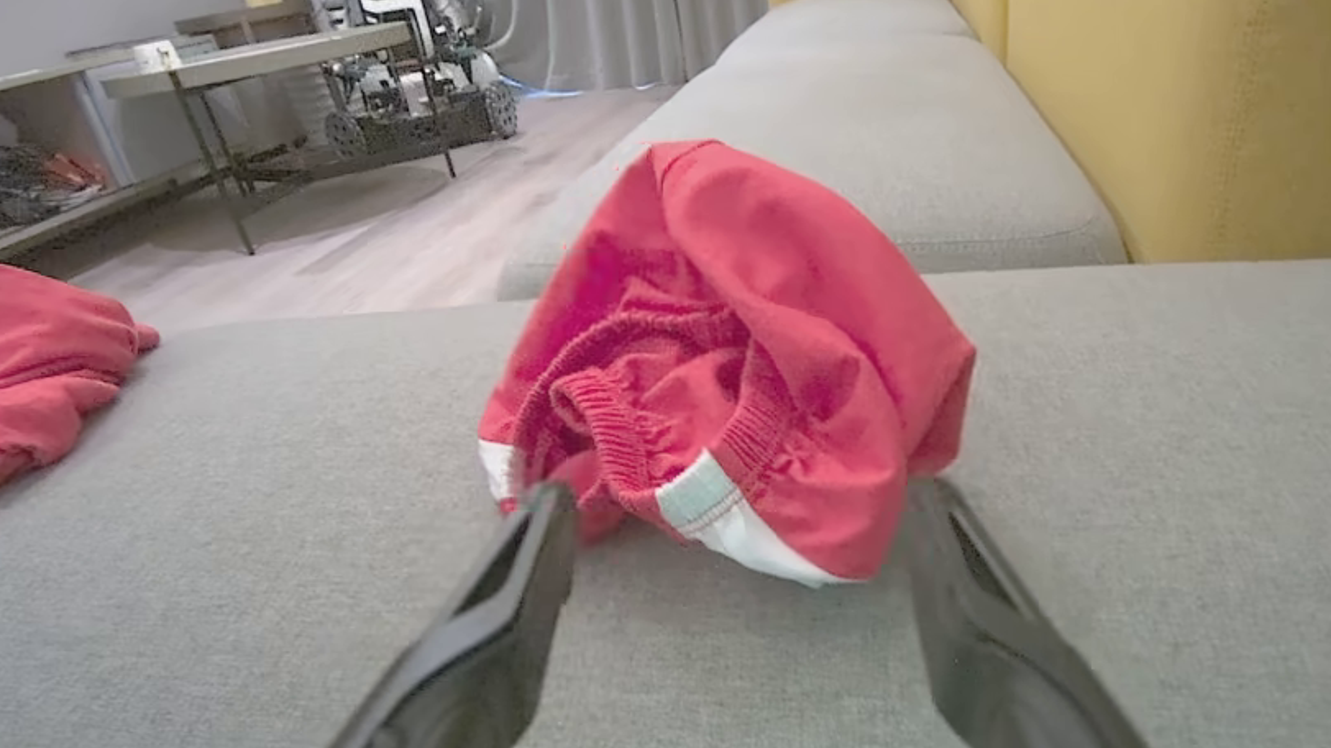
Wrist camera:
1. Is the garment @ (734, 386) too wide to fit in a gripper that opens to 70 mm? Return a boolean.
true
2. If the garment @ (734, 386) stays put, does the grey cushion @ (895, 115) need a nudge closer to the camera or farther from the camera to meet it?
closer
3. Toward the grey cushion @ (895, 115), does the garment @ (734, 386) need to move up or down in the image?
up
4. In this wrist photo, which way must the grey cushion @ (895, 115) be shifted sideways to sit at the horizontal centre?
left
